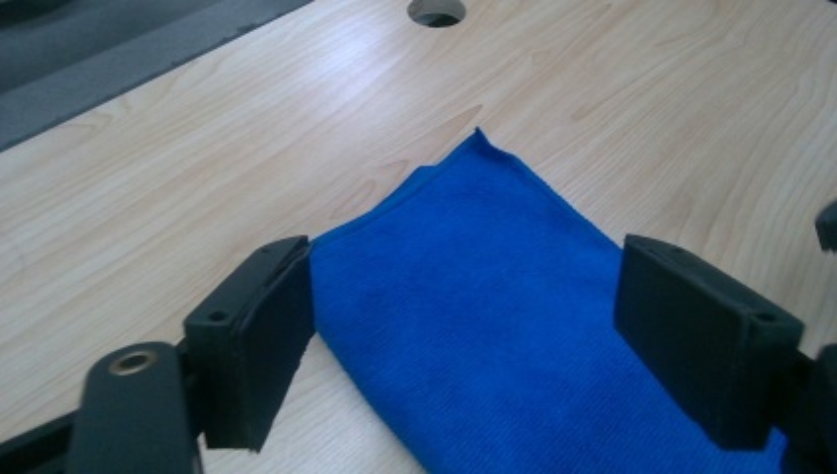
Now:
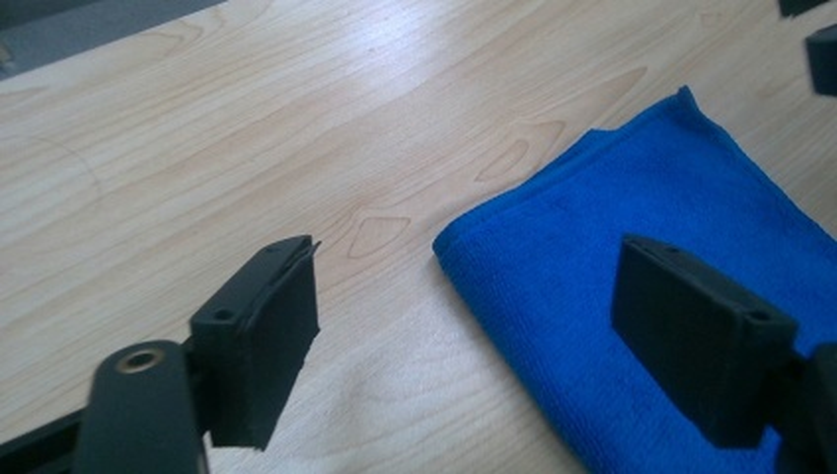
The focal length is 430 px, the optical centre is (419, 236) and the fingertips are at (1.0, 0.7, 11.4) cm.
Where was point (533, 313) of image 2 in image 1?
[347, 319]
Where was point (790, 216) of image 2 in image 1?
[572, 219]
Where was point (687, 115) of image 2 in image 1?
[485, 149]
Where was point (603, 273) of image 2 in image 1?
[421, 282]
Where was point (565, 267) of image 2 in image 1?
[385, 281]
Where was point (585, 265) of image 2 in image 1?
[404, 277]
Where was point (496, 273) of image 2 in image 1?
[318, 292]
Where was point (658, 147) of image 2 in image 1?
[469, 175]
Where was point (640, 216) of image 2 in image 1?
[456, 232]
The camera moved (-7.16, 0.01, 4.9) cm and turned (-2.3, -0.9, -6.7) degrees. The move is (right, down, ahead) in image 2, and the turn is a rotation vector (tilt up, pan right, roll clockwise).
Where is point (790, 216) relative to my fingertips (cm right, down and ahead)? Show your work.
Same point in image 1: (572, 219)
Lens distortion: small
Without the rotation = (572, 219) rotated by (2.3, 0.9, 6.7) degrees = (582, 220)
Parallax in x = 582 − 790 = -208 px
Pixels from centre = 582 − 419 = 163 px
Depth = (focal length × move right − pixels from centre × move ahead) ÷ parallax = (430 × (-7.16) − 163 × 4.9) ÷ (-208) = (-3078.8 − 798.7) ÷ (-208) = -3877.5 ÷ (-208) = 18.6 cm
Right of the camera ≈ 16.3 cm
Down from the camera ≈ -0.9 cm
From the fingertips = (right, down, depth) − fingertips = (16.3, -0.9, 18.6) − (1.0, 0.7, 11.4) = (15.3, -1.6, 7.2) cm
If I closed now, would that point be between the fingertips? no
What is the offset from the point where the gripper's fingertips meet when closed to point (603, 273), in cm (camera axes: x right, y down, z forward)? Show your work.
Same point in image 1: (421, 282)
Lens distortion: small
Without the rotation = (421, 282) rotated by (2.3, 0.9, 6.7) degrees = (423, 265)
Parallax in x = 423 − 603 = -180 px
Pixels from centre = 423 − 419 = 4 px
Depth = (focal length × move right − pixels from centre × move ahead) ÷ parallax = (430 × (-7.16) − 4 × 4.9) ÷ (-180) = (-3078.8 − 19.6) ÷ (-180) = -3098.4 ÷ (-180) = 17.2 cm
Right of the camera = (x − centre x) × depth ÷ focal length = (603 − 419) × 17.2 ÷ 430 = 7.4 cm
Down from the camera = (y − centre y) × depth ÷ focal length = (273 − 236) × 17.2 ÷ 430 = 1.5 cm
From the fingertips = (right, down, depth) − fingertips = (7.4, 1.5, 17.2) − (1.0, 0.7, 11.4) = (6.4, 0.8, 5.8) cm
If I closed now, would that point be between the fingertips? no
